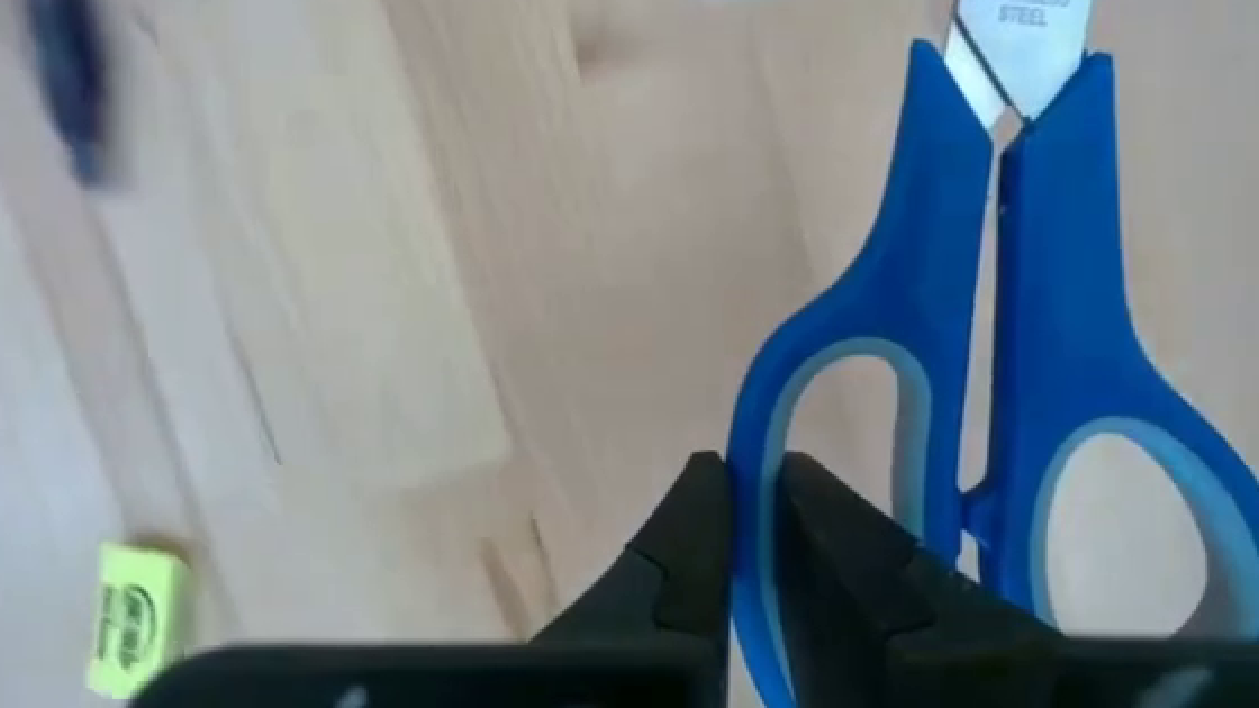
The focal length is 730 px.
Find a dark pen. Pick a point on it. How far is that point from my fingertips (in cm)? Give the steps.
Where the fingertips would meet: at (760, 484), depth ≈ 10.9 cm
Dark pen: at (66, 37), depth ≈ 20.5 cm
Ahead = object depth − fingertip depth = 20.5 − 10.9 = 9.6 cm
Right of the fingertips ≈ -18.9 cm
Down from the fingertips ≈ -11.1 cm
Total distance = √(ahead² + right² + down²) = √(9.6² + (-18.9)² + (-11.1)²) = 23.9 cm
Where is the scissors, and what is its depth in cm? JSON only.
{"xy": [1080, 387], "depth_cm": 9.5}
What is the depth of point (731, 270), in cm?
20.9
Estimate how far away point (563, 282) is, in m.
0.211
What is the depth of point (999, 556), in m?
0.099
